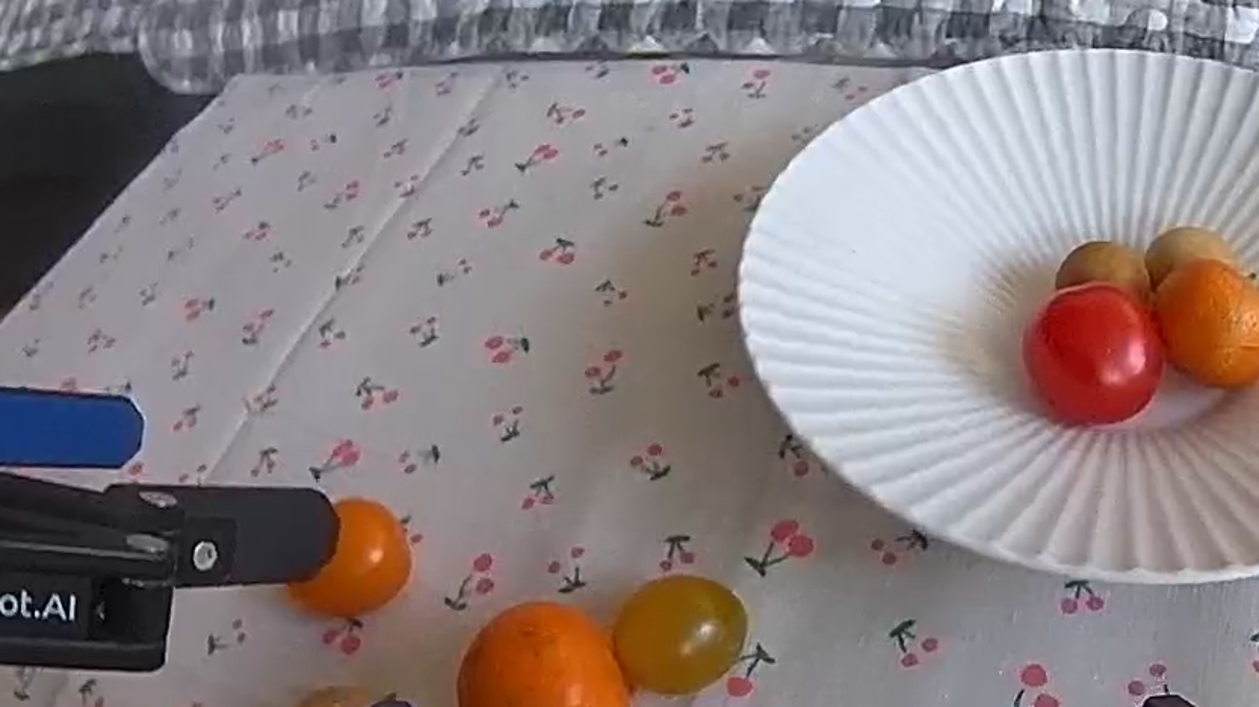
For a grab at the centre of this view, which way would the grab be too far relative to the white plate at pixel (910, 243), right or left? left
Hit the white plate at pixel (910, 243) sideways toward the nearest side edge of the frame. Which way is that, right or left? right
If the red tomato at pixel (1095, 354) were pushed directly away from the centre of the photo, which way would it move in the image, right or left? right
